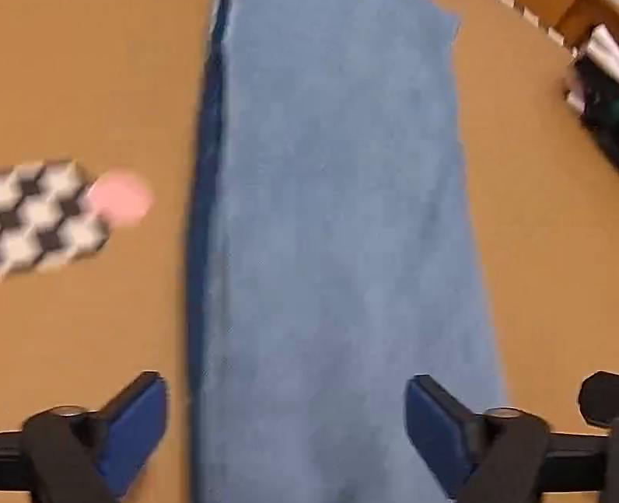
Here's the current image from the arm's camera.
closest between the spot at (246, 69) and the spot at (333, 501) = The spot at (333, 501).
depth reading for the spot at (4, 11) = 0.290 meters.
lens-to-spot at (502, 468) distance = 0.081 meters.
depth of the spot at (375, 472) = 0.201 meters.
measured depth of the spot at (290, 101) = 0.307 meters.
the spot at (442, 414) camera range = 0.115 meters.
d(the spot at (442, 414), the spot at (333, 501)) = 0.092 meters.
